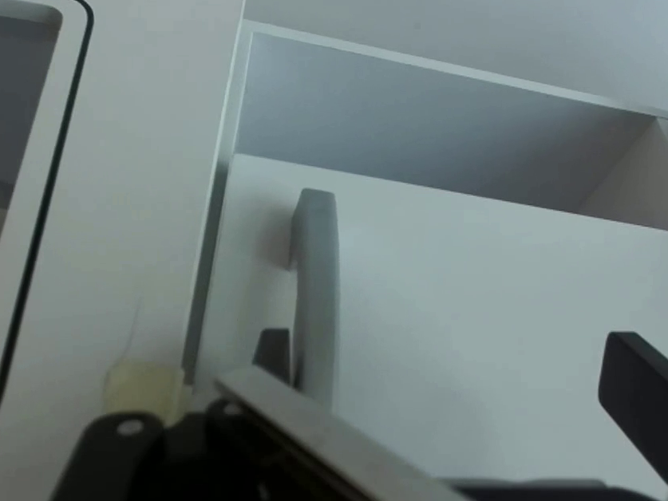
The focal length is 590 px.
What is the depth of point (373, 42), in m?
0.39
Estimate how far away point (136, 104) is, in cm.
22.7
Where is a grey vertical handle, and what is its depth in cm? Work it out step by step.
Location: (316, 291)
Opposite edges: (297, 298), (339, 297)
Size in the image = sqrt((339 - 297)**2 + (298 - 297)**2) = 42 px
Actual size ~ 1.2 cm
Distance = focal length * actual size / size in the image = 590 * 1.2 / 42 = 16.9 cm
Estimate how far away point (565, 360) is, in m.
0.22
